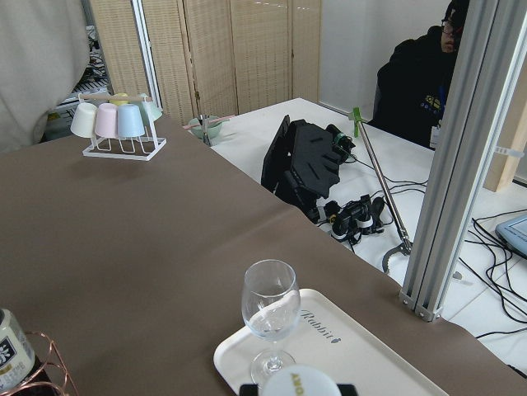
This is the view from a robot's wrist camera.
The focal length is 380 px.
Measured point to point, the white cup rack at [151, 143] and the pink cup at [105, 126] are sixteen centimetres apart.
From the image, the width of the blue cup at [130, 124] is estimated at six centimetres.
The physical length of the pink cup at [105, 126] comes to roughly ten centimetres.
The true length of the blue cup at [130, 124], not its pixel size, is nine centimetres.
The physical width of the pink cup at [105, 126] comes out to six centimetres.
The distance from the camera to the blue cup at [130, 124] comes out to one hundred ten centimetres.
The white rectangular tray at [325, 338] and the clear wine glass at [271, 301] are twenty-two centimetres apart.
